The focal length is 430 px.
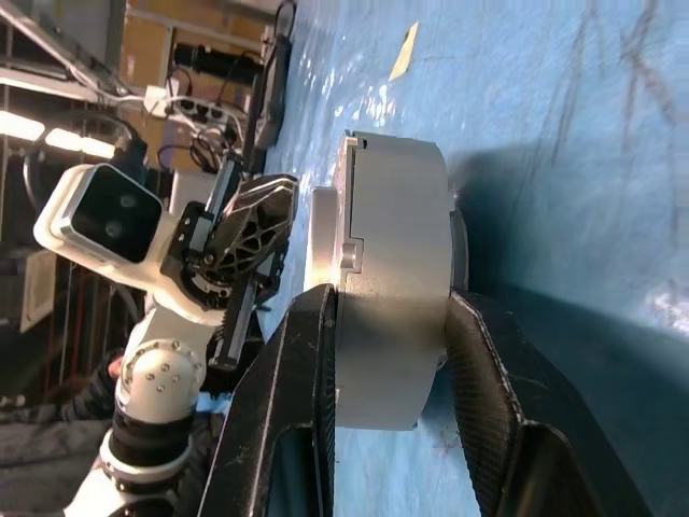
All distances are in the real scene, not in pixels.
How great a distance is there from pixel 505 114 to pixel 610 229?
0.182 ft

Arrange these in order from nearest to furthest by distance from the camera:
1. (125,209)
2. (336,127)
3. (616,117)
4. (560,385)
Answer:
(560,385) → (616,117) → (125,209) → (336,127)

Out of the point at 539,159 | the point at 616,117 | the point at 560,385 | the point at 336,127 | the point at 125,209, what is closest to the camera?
the point at 560,385

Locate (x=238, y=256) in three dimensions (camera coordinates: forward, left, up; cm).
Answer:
(21.1, 5.1, 0.2)

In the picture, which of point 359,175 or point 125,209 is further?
point 125,209

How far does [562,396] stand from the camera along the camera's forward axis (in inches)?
2.48

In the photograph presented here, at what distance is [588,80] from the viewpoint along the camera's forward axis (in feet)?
0.327

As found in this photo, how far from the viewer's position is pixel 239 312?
206 mm

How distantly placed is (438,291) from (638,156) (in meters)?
0.048

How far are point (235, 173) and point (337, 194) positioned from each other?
152 millimetres

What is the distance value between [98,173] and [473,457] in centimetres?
20.3

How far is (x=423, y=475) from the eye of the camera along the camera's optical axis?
13.7 centimetres

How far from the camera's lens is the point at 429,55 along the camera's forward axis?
19.0cm

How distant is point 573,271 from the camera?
0.318 ft

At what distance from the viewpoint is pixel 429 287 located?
93mm

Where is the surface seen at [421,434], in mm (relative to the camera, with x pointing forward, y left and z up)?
(142, -27, -58)

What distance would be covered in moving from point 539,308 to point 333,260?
0.054 meters

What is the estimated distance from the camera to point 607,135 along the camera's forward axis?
0.092 meters

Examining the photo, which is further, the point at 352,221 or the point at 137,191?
the point at 137,191

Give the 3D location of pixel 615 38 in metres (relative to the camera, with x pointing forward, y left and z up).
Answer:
(0.094, -0.062, 0.050)

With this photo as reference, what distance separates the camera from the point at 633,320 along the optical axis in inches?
3.22

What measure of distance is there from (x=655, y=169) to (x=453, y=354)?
0.053 m

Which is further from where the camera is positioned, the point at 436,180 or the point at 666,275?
the point at 436,180
